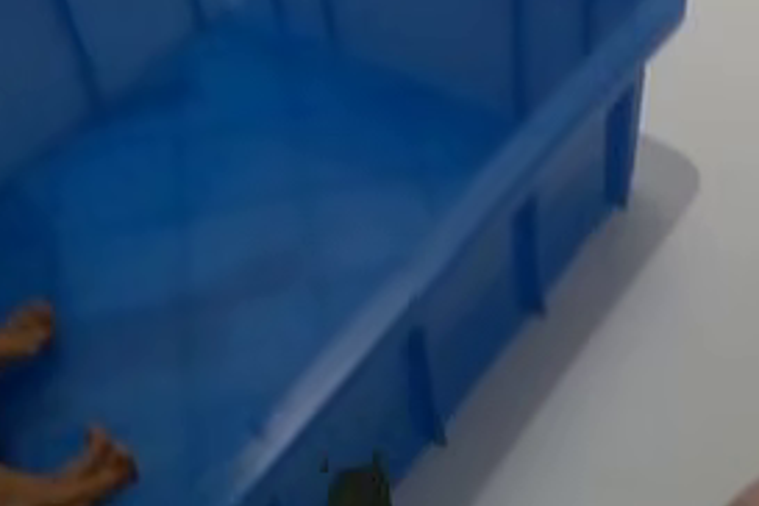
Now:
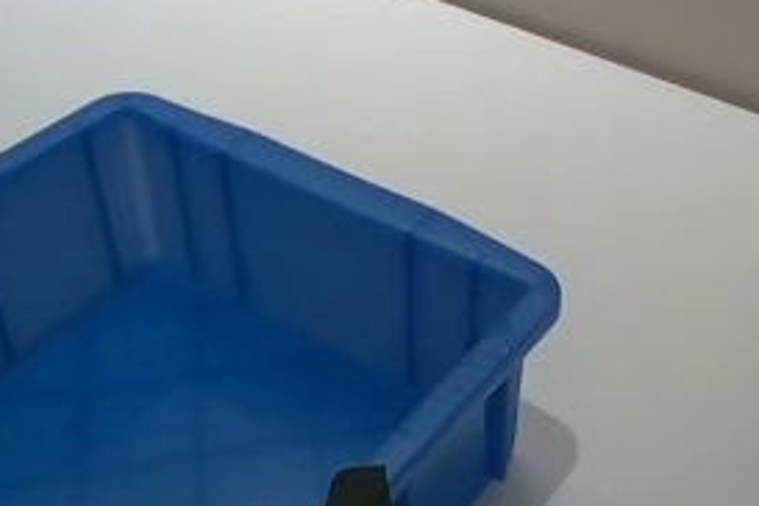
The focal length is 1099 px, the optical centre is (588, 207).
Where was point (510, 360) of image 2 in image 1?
[627, 69]
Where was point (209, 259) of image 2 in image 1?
out of view
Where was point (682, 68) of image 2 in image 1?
out of view
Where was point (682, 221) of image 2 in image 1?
out of view
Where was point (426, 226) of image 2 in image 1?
out of view
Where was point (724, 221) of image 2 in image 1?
out of view
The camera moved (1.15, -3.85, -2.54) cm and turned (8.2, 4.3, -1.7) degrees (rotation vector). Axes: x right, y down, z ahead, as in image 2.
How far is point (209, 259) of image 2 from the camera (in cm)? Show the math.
Same point in image 1: out of view, so can't triangulate
Depth by eye ≈ 38.0 cm
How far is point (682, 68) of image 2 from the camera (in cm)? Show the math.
Same point in image 1: out of view, so can't triangulate
Depth by eye ≈ 54.7 cm
